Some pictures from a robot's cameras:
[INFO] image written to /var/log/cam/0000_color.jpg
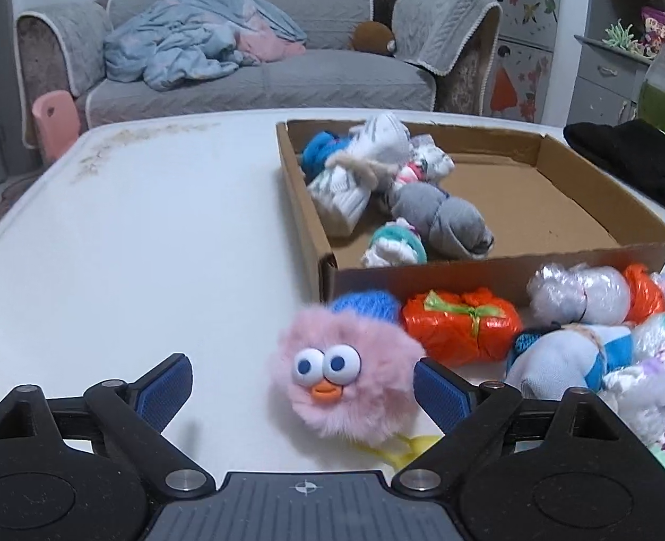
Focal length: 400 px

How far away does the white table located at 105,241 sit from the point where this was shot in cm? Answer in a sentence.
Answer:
I'd estimate 28.1 cm.
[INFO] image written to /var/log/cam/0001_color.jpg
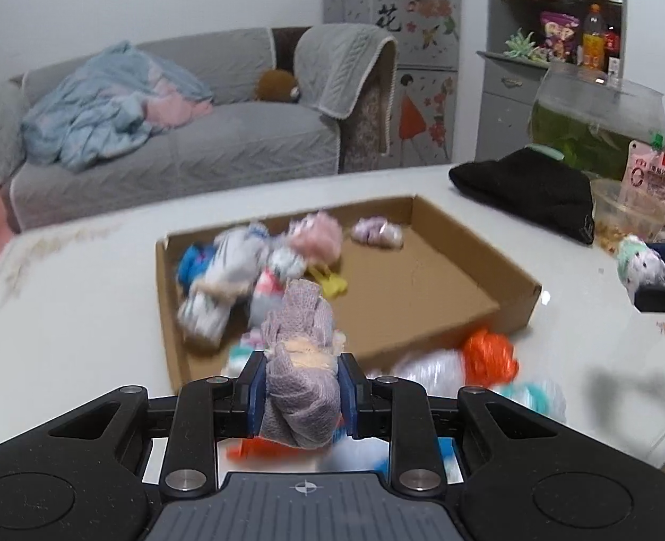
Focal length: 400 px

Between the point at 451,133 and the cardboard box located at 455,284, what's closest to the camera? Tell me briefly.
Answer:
Should be the cardboard box located at 455,284.
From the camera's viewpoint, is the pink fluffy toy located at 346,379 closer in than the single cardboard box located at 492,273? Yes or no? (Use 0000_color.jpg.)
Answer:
Yes.
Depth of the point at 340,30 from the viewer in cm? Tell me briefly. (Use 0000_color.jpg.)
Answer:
Depth: 152.1 cm.
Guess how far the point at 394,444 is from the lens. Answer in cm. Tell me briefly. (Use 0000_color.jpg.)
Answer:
About 16.6 cm from the camera.
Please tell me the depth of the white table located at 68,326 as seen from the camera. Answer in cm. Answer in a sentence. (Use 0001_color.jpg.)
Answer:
I'd say 34.7 cm.
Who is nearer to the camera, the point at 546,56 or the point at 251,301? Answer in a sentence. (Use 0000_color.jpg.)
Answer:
It's the point at 251,301.
